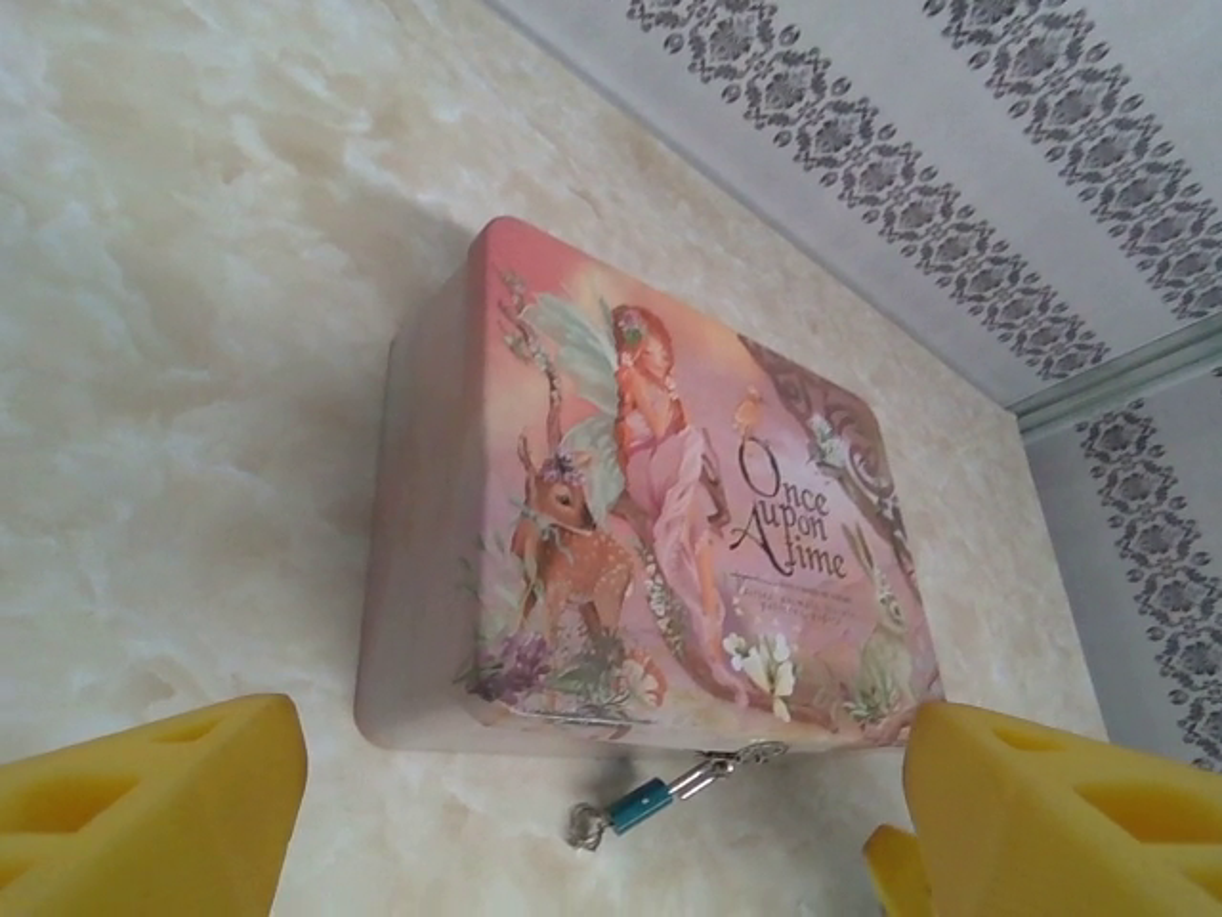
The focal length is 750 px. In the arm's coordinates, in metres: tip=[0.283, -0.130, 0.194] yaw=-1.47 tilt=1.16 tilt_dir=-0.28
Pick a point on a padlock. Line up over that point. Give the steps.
Padlock: pixel (640, 805)
Spot straight below the gripper: (183, 841)
Gap right in the picture ~ 0.156 m
Gap up in the picture ~ 0.022 m
Picture right, in the arm's axes = (cos(yaw), sin(yaw)) = (cos(-1.47), sin(-1.47)) = (0.101, -0.995)
Picture up, in the arm's axes = (-sin(yaw), cos(yaw)) = (0.995, 0.101)
Move = gap right * picture right + gap up * picture up = 0.156 * (0.101, -0.995) + 0.022 * (0.995, 0.101) = (0.038, -0.153) m
Target = tip + move = (0.283, -0.130) + (0.038, -0.153) = (0.321, -0.283) m
Length of the move = sqrt(0.038**2 + (-0.153)**2) = 0.158 m
Lined up already (within 0.02 m)? 0.158 >= 0.02, so no
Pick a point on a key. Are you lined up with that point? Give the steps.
Key: pixel (587, 828)
Spot straight below the gripper: (183, 841)
Gap right in the picture ~ 0.143 m
Gap up in the picture ~ 0.015 m
Picture right, in the arm's axes = (cos(yaw), sin(yaw)) = (cos(-1.47), sin(-1.47)) = (0.101, -0.995)
Picture up, in the arm's axes = (-sin(yaw), cos(yaw)) = (0.995, 0.101)
Move = gap right * picture right + gap up * picture up = 0.143 * (0.101, -0.995) + 0.015 * (0.995, 0.101) = (0.029, -0.141) m
Target = tip + move = (0.283, -0.130) + (0.029, -0.141) = (0.312, -0.271) m
Length of the move = sqrt(0.029**2 + (-0.141)**2) = 0.144 m
Lined up (within 0.02 m)? 0.144 >= 0.02, so no
